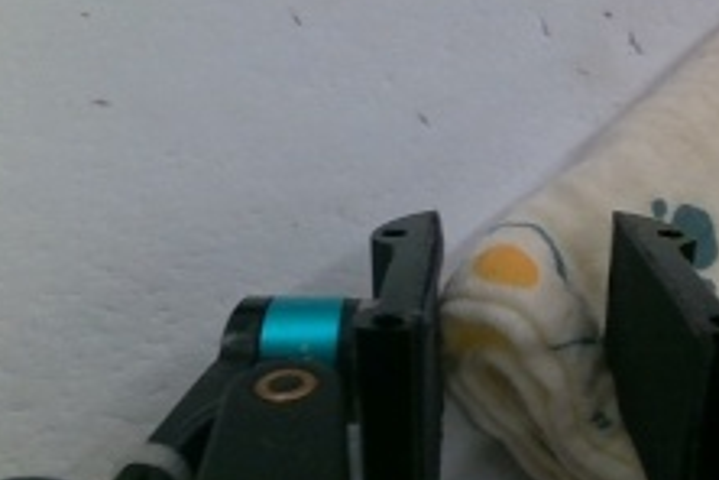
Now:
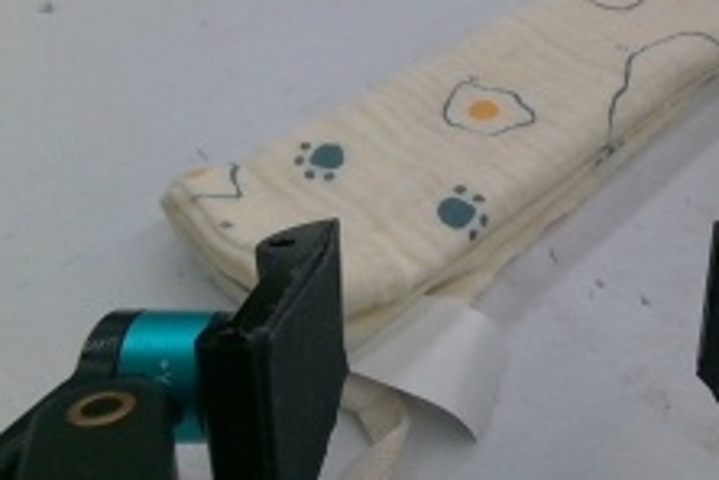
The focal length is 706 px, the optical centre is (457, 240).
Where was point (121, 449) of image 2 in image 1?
on the gripper
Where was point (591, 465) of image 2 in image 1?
hidden
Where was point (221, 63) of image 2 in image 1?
out of view
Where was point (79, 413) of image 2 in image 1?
on the gripper
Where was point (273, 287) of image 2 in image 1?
on the gripper
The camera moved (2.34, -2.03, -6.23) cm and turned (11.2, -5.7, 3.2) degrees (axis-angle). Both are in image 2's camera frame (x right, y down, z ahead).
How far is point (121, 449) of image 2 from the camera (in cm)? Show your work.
Same point in image 1: it moves with the camera, so can't triangulate
Depth by eye ≈ 6.1 cm
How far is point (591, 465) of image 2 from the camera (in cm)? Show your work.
Same point in image 1: hidden, so can't triangulate
Depth by eye ≈ 17.7 cm
